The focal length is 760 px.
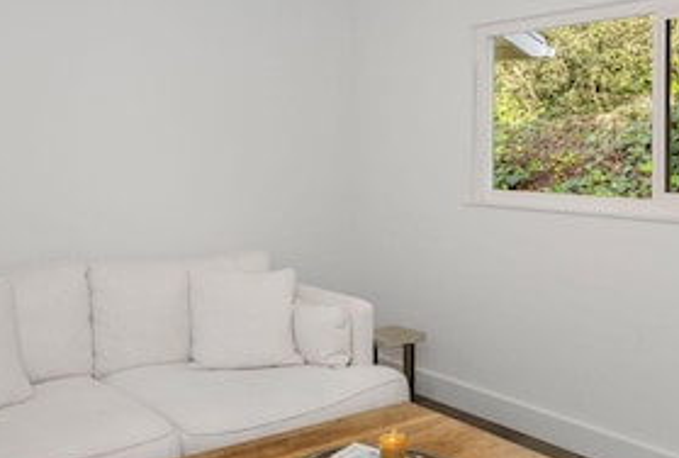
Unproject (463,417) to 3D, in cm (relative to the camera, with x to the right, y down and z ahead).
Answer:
(61, 94, 411)

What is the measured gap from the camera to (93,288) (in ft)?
10.6

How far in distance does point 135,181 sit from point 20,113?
67 centimetres

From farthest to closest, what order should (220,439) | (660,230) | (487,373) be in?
(487,373), (660,230), (220,439)

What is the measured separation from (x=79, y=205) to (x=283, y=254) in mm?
1287

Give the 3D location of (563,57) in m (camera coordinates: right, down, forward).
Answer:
(1.06, -0.84, 3.77)

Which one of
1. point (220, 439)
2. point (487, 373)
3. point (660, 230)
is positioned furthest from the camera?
point (487, 373)

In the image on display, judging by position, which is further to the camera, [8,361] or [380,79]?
[380,79]

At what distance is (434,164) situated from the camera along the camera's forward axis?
4256 mm

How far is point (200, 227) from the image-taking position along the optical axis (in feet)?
13.2

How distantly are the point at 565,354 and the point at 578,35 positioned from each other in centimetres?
149

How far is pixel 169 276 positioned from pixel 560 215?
183 centimetres

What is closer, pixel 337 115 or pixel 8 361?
pixel 8 361

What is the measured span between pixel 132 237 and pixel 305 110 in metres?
1.32

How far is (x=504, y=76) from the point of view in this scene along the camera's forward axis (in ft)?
13.2

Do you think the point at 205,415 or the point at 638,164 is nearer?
the point at 205,415

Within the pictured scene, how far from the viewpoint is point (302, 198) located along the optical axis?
4.50 meters

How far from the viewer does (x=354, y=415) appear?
2884 mm

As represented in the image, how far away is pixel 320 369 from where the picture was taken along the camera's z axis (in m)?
3.31

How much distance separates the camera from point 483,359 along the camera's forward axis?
409 centimetres

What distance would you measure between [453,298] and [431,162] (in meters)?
0.74

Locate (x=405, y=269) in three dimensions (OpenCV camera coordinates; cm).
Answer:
(35, 21, 446)

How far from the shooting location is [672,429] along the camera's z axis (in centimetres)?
340
